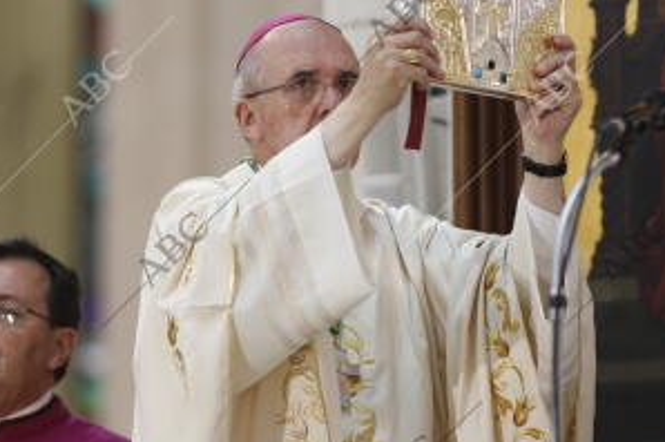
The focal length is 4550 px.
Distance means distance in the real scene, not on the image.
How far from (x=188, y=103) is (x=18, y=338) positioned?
1621 cm

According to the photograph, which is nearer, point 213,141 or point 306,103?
point 306,103

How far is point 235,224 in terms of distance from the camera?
9766 mm

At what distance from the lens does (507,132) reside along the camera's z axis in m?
11.6

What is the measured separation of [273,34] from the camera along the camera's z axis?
413 inches

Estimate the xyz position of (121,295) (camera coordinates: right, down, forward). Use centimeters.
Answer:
(-135, 48, 2906)

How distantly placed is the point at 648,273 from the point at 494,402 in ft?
5.04

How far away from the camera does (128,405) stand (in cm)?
2825

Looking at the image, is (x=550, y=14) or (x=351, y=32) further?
(x=351, y=32)

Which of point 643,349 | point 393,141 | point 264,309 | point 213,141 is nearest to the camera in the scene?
point 264,309

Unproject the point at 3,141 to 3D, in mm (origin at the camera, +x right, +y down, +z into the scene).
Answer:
(-2485, -598, 34281)

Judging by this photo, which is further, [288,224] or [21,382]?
[21,382]

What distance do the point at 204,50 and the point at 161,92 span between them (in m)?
0.53

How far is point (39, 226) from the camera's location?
112ft

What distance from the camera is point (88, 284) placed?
3446cm

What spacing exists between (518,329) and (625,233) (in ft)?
5.42

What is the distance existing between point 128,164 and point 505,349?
60.8 ft

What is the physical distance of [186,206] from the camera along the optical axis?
1013cm

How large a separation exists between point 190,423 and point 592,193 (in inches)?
90.0

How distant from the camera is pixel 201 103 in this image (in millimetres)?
27953

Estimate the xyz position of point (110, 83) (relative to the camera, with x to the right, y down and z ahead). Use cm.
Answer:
(-149, -92, 3052)

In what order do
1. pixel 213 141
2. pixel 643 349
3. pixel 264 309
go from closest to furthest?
pixel 264 309 → pixel 643 349 → pixel 213 141

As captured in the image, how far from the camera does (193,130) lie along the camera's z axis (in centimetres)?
2792
